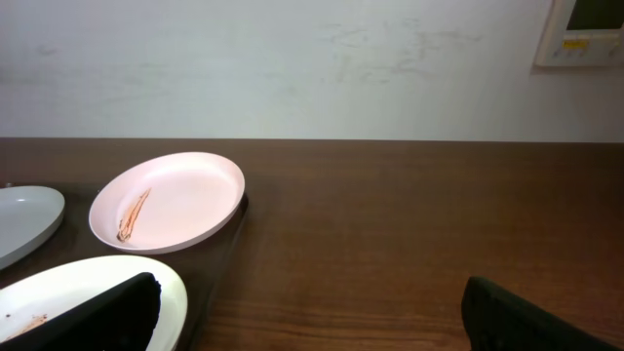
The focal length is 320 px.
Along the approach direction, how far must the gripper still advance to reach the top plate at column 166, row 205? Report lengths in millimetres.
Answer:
~290mm
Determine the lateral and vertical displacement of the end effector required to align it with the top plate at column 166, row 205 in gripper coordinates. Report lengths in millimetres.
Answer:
Left 192mm, down 140mm
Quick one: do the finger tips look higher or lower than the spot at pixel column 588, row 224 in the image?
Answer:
Lower
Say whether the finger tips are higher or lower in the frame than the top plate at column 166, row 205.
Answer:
Lower
